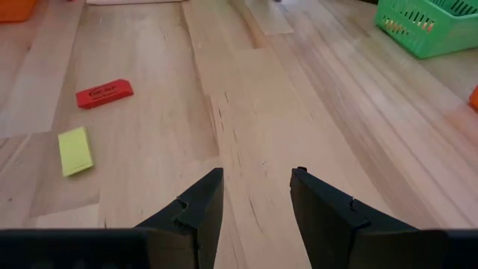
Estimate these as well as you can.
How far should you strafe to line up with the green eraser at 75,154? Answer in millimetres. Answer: 138 millimetres to the left
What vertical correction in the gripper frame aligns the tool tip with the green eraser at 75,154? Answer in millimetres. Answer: 25 millimetres down
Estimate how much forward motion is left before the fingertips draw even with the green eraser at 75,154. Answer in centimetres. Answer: approx. 7.6 centimetres
